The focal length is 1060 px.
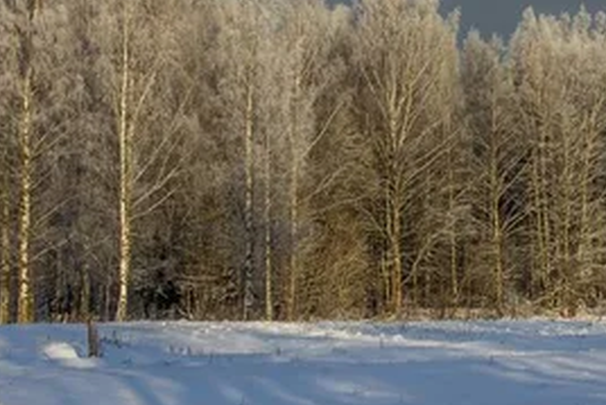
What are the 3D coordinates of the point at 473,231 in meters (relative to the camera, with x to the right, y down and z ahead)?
(7.20, 1.28, 44.84)

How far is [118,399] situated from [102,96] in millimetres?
25712

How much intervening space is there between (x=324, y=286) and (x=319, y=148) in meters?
6.13

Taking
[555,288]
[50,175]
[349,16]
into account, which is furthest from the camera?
[349,16]

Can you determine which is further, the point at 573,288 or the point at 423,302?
the point at 423,302

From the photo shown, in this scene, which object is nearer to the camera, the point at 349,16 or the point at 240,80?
the point at 240,80

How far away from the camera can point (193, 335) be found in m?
22.3

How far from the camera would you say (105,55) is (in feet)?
113

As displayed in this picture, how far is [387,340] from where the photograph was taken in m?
21.8

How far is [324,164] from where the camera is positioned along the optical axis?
42.5m

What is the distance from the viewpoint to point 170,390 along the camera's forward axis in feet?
50.0

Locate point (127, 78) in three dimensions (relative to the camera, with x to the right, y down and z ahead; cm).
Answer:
(-523, -376, 3282)

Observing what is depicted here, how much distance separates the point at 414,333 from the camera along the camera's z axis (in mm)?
24272

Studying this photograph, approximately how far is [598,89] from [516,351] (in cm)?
3167

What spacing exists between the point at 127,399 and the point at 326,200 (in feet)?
92.3

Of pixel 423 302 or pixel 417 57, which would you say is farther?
pixel 423 302

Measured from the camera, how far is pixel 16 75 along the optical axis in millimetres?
33425

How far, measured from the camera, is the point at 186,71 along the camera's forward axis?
44.1 metres

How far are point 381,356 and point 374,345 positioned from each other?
2257 mm

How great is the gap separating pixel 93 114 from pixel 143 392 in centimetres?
2552

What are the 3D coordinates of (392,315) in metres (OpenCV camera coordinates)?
(3.14, 3.95, 37.67)

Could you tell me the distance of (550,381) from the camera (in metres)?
15.7

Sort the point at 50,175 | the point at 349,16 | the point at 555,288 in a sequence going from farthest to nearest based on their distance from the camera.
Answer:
the point at 349,16 > the point at 555,288 > the point at 50,175
